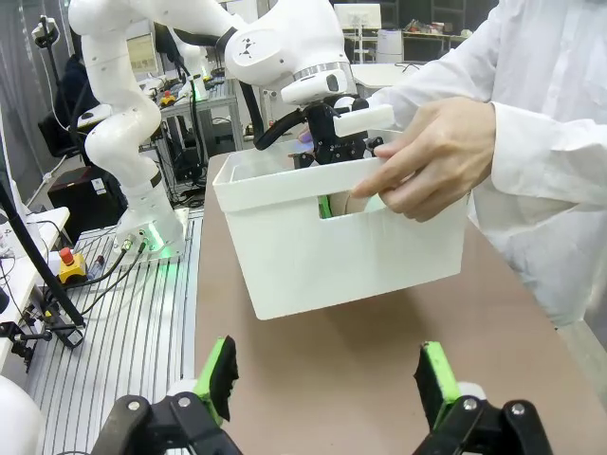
Let me know the depth of the basket at pixel (313, 246). Answer in centimeters. Reply in plain English.
36 cm, roughly.
Is the spot at pixel (167, 414) out past 4 cm from the camera?
Yes
What's the spatial distance between the spot at pixel (253, 223) and the basket at pixel (313, 246)? Answer in centimeters. Reply in plain English.
It's about 7 cm.
Compared with the spot at pixel (437, 287), is the spot at pixel (157, 154) closer to the camera?
No
The spot at pixel (253, 223) is how far from the camera? Answer in centimeters. Reply in plain English.
Depth: 34 cm.
Estimate the camera's range to the spot at pixel (54, 126). Answer in centimeters. Reply in plain English.
Around 223 cm.
From the camera, how far is the spot at pixel (325, 98)? Answer in centimeters. Reply in plain English.
It's roughly 41 cm from the lens.
Depth reading at the spot at pixel (248, 320)? Answer in centimeters. Reply in plain English.
It's 55 cm away.
